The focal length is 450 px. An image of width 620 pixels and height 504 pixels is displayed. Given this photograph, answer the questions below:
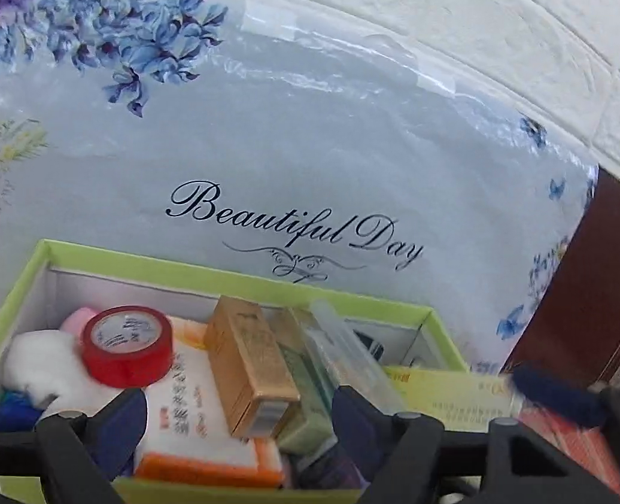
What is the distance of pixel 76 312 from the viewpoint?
9.81 inches

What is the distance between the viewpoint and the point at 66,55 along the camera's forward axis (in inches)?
7.68

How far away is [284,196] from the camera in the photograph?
26.8cm

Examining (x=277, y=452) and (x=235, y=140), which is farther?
(x=235, y=140)

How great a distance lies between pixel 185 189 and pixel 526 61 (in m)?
0.26

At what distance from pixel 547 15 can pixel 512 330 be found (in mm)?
271

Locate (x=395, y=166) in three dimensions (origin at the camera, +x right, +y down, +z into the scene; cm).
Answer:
(5.5, -5.4, 27.4)

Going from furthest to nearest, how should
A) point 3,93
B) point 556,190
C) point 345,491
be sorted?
point 556,190 → point 3,93 → point 345,491

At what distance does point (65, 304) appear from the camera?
0.850 ft

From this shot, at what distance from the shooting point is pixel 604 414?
0.530 ft

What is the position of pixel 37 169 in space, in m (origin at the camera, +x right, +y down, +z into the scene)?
(-0.153, -0.051, 0.217)

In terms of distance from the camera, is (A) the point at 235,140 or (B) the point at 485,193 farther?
(B) the point at 485,193

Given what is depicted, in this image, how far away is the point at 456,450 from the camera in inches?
3.46

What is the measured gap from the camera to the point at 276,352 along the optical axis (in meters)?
0.22

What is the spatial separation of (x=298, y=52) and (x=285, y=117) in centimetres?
3.8

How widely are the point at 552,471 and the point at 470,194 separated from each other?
24.8 cm

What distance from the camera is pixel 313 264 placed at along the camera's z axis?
0.30 meters

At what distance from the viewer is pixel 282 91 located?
23.7 centimetres

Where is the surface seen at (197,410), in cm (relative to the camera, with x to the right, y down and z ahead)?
(-5.2, 7.5, 19.5)

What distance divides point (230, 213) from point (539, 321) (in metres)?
0.31

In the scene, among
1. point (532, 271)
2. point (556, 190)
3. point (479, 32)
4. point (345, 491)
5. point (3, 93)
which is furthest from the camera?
point (532, 271)

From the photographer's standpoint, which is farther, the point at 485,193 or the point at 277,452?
the point at 485,193
